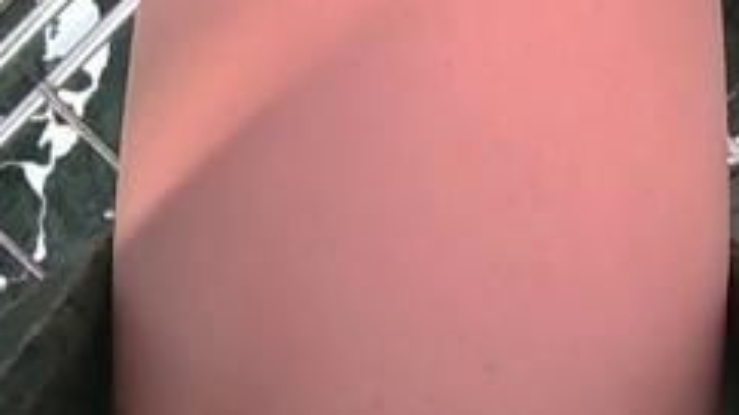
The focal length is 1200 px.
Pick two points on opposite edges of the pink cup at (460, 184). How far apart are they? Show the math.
True size ≈ 6.3 cm
Endpoints: (117, 184), (728, 184)
Size in pixels = 728 − 117 = 611 px
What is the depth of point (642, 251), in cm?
11.0
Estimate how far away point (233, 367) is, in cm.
10.4
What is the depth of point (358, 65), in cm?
10.9
